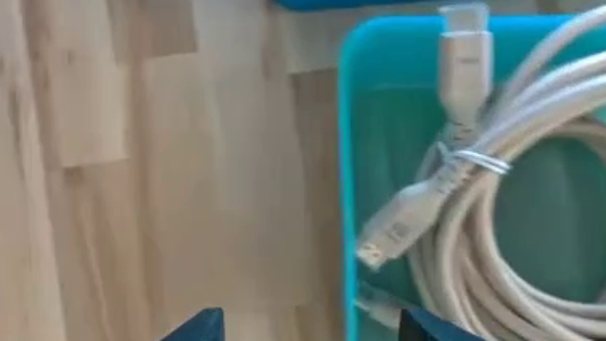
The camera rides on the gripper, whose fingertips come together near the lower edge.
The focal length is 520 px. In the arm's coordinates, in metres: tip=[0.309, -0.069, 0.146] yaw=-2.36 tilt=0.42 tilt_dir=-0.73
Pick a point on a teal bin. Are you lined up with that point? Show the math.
Teal bin: at (555, 208)
Spot straight below the gripper: (299, 294)
Error right in the picture ≈ 0.132 m
Error up in the picture ≈ 0.045 m
Picture right, in the arm's axes = (cos(yaw), sin(yaw)) = (cos(-2.36), sin(-2.36)) = (-0.710, -0.704)
Picture up, in the arm's axes = (-sin(yaw), cos(yaw)) = (0.704, -0.710)
Move = error right × picture right + error up × picture up = 0.132 × (-0.710, -0.704) + 0.045 × (0.704, -0.710) = (-0.062, -0.125) m
New position = tip + move = (0.309, -0.069) + (-0.062, -0.125) = (0.247, -0.194) m
Distance to move = √((-0.062)² + (-0.125)²) = 0.140 m
Lined up (within 0.02 m)? 0.140 ≥ 0.02, so no
